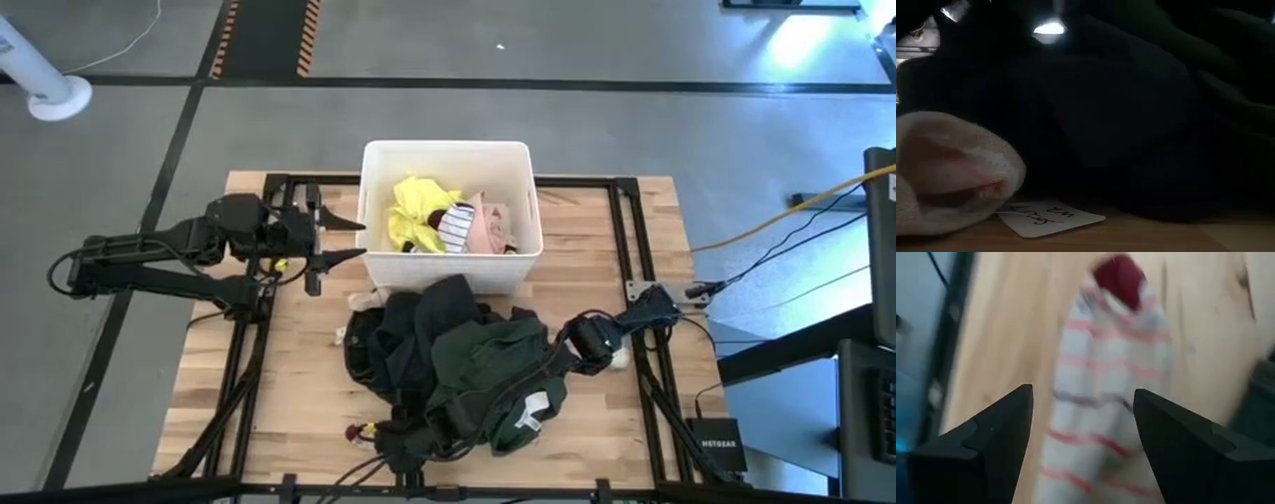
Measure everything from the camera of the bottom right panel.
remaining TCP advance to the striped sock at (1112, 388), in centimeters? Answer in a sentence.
Ignoring sideways offset, the striped sock at (1112, 388) is ahead of the fingertips along the gripper's axis by 3.8 cm.
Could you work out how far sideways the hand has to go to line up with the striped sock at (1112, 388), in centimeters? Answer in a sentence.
For the fingers to line up with the striped sock at (1112, 388), the hand should shift 2.0 cm to the right.
